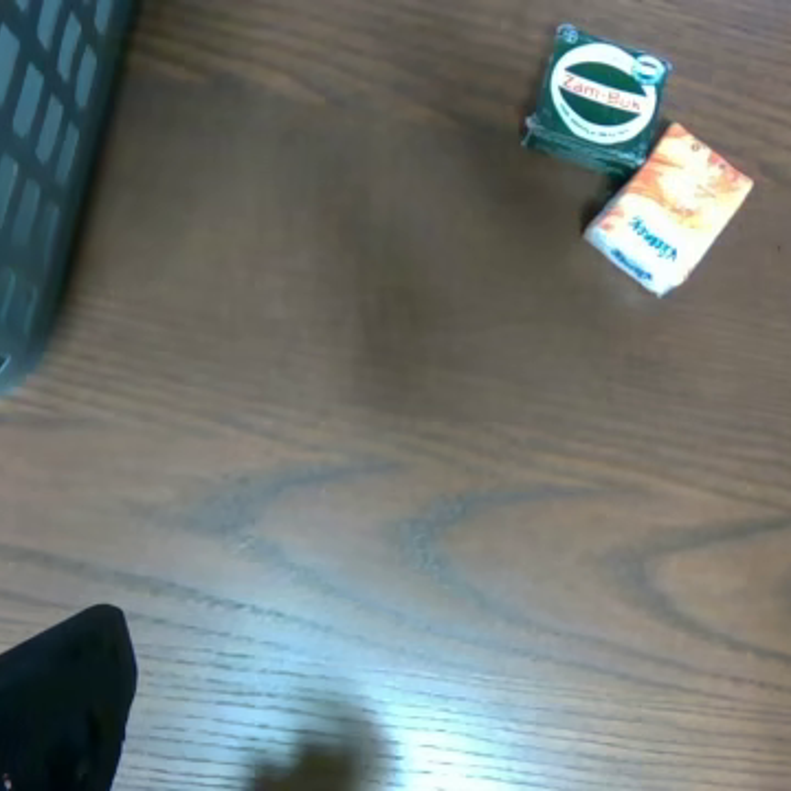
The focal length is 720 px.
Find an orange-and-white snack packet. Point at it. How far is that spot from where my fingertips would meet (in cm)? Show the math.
Where the fingertips would meet: at (464, 649), depth: about 9.5 cm
Orange-and-white snack packet: at (653, 231), depth: about 35.4 cm
Ahead = object depth - fingertip depth = 35.4 - 9.5 = 25.9 cm
Right of the fingertips: about 9.1 cm
Down from the fingertips: about -11.5 cm
Distance = sqrt(ahead^2 + right^2 + down^2) = sqrt(25.9^2 + 9.1^2 + (-11.5)^2) = 29.8 cm
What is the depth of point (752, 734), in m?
0.36
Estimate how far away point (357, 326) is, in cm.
36.2
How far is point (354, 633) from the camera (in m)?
0.34
